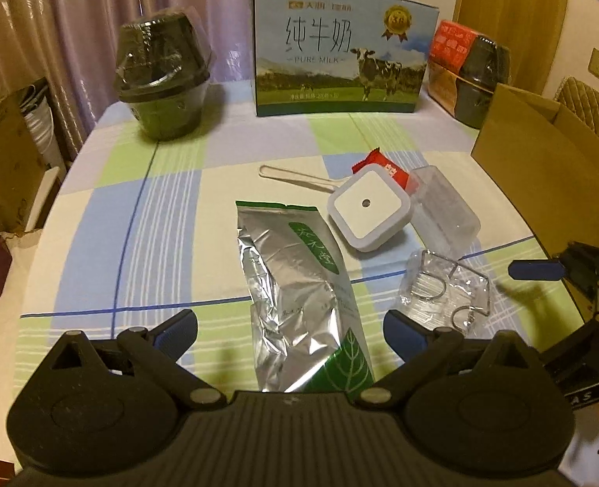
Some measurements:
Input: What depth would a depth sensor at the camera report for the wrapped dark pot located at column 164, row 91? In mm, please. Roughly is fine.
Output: 283
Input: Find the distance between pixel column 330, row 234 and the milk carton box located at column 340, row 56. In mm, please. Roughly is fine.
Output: 274
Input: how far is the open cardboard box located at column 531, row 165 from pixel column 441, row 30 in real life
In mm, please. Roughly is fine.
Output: 327
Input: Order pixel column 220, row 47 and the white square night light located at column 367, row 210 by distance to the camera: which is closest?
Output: white square night light located at column 367, row 210
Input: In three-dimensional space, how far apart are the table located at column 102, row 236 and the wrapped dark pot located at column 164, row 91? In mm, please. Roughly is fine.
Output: 180
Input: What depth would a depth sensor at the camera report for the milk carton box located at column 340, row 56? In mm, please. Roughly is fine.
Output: 345
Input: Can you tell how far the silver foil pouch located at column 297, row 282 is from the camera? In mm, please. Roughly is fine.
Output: 190
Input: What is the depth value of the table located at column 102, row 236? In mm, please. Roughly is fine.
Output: 254
